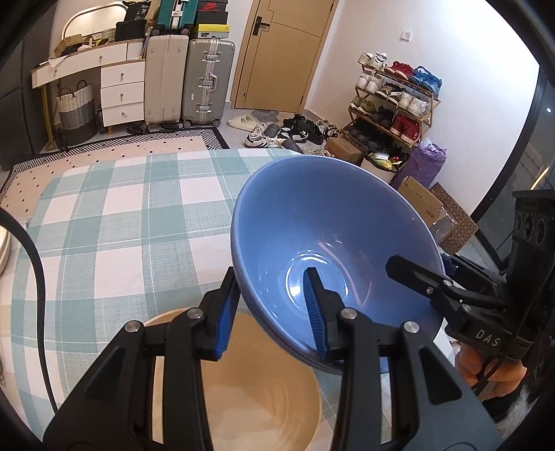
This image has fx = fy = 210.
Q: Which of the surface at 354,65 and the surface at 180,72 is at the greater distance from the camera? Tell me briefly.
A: Farther: the surface at 354,65
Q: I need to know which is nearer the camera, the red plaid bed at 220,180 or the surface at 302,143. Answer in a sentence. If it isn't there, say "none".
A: none
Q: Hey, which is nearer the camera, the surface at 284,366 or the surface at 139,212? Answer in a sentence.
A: That's the surface at 284,366.
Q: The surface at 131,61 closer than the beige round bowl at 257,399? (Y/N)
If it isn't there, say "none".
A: N.
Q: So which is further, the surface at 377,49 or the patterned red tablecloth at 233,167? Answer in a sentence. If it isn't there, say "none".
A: none
